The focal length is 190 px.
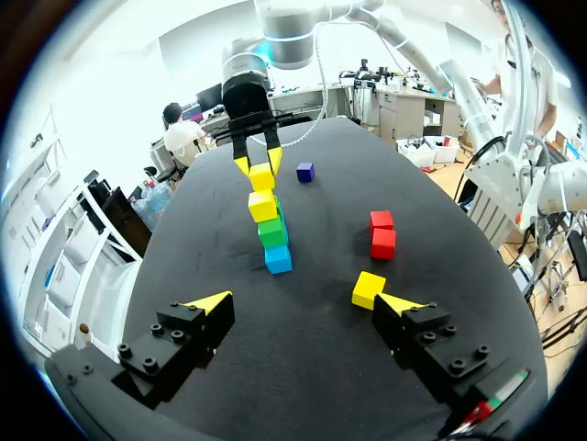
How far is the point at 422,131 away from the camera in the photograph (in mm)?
1721

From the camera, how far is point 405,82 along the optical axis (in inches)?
82.96

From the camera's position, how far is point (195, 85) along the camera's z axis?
6.548 ft

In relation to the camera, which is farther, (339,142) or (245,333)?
(339,142)

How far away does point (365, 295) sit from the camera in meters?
0.19

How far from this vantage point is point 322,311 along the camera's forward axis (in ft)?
0.70

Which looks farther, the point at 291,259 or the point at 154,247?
the point at 154,247

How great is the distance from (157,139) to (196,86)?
982 mm

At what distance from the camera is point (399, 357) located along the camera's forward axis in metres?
0.07

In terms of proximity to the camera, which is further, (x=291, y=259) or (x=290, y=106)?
(x=290, y=106)

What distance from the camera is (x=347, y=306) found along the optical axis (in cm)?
21.4

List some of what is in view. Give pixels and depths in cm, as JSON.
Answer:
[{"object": "red cubes", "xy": [382, 232], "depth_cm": 24.5}, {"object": "loose yellow cube", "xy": [367, 289], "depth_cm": 19.4}]

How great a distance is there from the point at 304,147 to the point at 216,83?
2.70m

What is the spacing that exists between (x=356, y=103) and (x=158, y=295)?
294.2cm

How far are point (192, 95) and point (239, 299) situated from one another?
124.39 inches

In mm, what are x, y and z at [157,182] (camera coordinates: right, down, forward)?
(-1637, -478, 1692)

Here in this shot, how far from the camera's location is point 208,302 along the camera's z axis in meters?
0.09

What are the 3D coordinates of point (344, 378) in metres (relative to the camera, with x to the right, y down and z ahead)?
(0.044, 0.161, 0.152)
